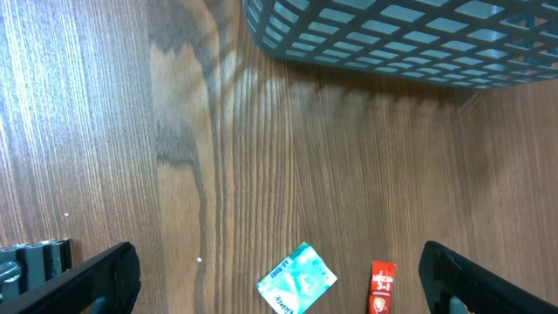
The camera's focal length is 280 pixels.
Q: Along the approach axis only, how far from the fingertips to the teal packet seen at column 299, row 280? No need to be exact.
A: About 6 in
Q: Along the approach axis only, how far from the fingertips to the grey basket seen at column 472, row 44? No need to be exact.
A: About 6 in
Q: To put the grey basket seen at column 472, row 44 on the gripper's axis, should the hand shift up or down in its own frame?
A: Up
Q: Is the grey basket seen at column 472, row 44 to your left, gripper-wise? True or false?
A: False
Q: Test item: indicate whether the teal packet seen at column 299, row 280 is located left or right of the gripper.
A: Right
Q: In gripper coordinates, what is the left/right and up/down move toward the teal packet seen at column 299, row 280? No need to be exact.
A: 1 in right and 7 in down
